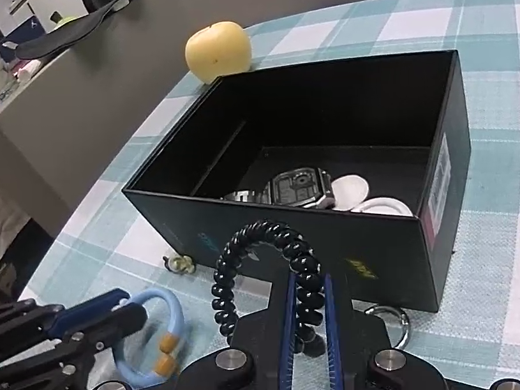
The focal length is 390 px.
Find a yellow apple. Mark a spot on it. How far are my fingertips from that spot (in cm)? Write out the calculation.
Where the fingertips would meet: at (314, 288), depth ≈ 12.9 cm
Yellow apple: at (219, 50), depth ≈ 40.0 cm
Forward = object depth - fingertip depth = 40.0 - 12.9 = 27.1 cm
Right of the fingertips ≈ -10.0 cm
Down from the fingertips ≈ -17.7 cm
Distance = sqrt(forward^2 + right^2 + down^2) = sqrt(27.1^2 + (-10.0)^2 + (-17.7)^2) = 33.9 cm
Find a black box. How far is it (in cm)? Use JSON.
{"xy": [386, 119], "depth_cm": 25.1}
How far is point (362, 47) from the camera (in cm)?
39.7
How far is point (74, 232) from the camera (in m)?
0.35
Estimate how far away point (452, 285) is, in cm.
18.2
